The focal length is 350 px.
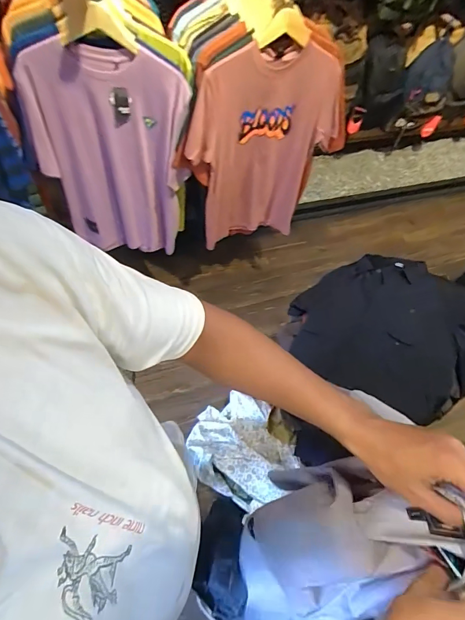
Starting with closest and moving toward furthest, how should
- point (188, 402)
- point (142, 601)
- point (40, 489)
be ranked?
point (40, 489)
point (142, 601)
point (188, 402)

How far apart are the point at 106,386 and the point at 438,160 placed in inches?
110.73

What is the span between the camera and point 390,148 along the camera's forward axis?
7.653 feet

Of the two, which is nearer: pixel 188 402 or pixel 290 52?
pixel 290 52

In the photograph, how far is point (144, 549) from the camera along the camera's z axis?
33.9cm

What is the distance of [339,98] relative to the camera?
1110mm

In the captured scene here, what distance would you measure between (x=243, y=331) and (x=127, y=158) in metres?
0.994

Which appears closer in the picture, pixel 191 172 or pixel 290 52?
pixel 290 52

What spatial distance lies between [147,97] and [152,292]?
86.3 cm

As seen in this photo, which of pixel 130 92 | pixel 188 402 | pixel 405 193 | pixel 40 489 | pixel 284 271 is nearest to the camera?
pixel 40 489

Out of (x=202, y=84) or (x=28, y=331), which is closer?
(x=28, y=331)

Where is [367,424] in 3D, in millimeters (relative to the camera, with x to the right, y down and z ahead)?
(148, 125, 386)

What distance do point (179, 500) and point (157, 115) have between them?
1.037 m

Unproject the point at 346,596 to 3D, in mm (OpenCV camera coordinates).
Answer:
(174, 437, 538)

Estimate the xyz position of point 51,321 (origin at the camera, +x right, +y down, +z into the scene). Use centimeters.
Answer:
(-14.1, 0.9, 27.5)

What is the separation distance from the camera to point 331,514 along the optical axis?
0.512 meters

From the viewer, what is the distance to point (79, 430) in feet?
0.927

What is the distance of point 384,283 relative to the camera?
1123mm

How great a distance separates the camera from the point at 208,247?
4.851 ft

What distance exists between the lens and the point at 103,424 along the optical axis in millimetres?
308

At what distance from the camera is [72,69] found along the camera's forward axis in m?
0.969

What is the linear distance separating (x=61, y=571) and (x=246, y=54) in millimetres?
1218

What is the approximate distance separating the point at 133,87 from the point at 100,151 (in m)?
0.273
